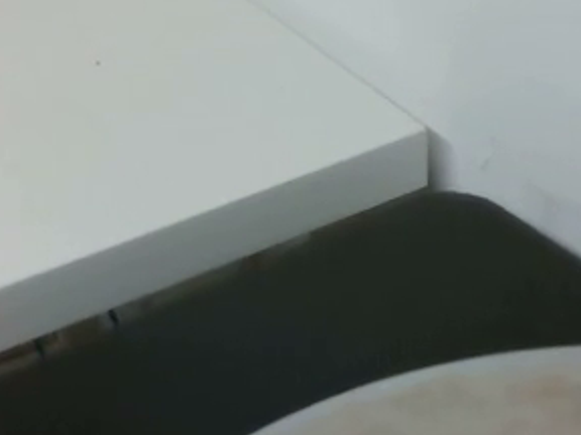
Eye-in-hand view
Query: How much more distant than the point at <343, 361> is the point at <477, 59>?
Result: 9.9 centimetres.
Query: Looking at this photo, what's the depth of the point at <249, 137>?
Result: 62.0 centimetres.
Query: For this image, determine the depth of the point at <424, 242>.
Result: 53.5 centimetres.
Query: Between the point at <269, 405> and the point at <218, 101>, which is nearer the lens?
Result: The point at <269, 405>.
